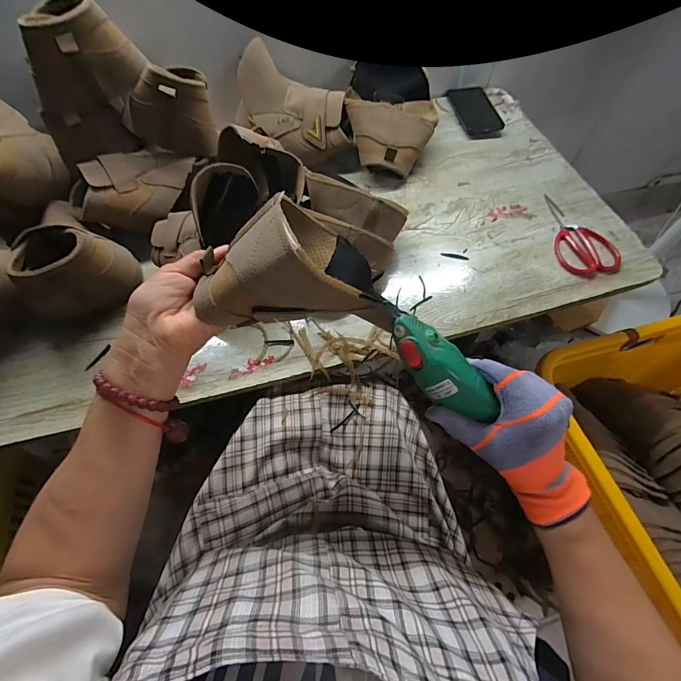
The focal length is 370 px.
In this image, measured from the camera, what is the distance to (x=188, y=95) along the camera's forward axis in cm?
54.8

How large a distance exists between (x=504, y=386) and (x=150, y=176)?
0.619 m

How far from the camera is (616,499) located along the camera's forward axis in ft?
1.876

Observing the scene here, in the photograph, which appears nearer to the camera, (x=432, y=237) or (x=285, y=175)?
(x=285, y=175)

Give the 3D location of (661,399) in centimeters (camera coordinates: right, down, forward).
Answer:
(69.1, 12.6, 78.8)

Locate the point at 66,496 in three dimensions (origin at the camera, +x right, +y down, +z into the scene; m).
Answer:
(-0.202, 0.115, 0.270)

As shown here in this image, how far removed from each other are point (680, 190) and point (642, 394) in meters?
1.222

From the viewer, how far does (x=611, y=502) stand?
0.575m

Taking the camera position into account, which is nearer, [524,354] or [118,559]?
[118,559]

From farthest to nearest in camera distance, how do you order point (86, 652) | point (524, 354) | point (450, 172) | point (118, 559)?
point (524, 354), point (450, 172), point (118, 559), point (86, 652)

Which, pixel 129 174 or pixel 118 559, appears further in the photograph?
pixel 129 174

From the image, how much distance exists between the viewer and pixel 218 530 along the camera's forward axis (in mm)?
424

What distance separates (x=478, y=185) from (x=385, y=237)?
0.964ft

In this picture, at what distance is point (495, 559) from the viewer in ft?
2.904

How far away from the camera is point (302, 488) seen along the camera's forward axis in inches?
18.43

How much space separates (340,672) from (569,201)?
2.682ft

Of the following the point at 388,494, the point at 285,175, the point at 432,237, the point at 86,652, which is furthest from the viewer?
the point at 432,237

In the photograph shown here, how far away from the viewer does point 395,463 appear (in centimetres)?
47.8

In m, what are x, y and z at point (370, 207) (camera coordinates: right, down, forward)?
(0.045, -0.199, 0.547)

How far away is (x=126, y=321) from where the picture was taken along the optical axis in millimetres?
297

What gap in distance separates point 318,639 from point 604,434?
0.815 metres

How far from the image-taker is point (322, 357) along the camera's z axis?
1.786 feet

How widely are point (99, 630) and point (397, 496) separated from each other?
0.323 m
